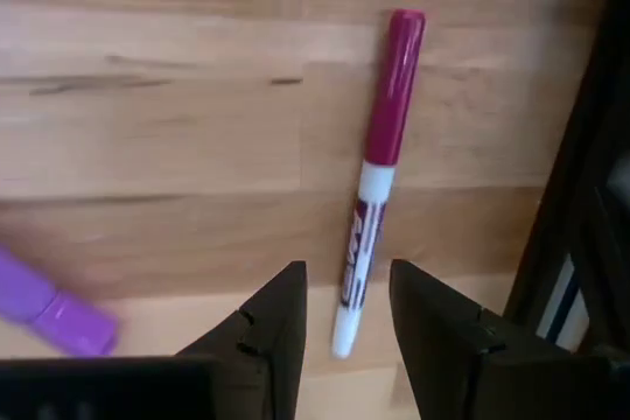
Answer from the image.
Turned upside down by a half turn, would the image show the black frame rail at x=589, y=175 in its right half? No
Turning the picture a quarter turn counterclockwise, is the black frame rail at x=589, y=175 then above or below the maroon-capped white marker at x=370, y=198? Above
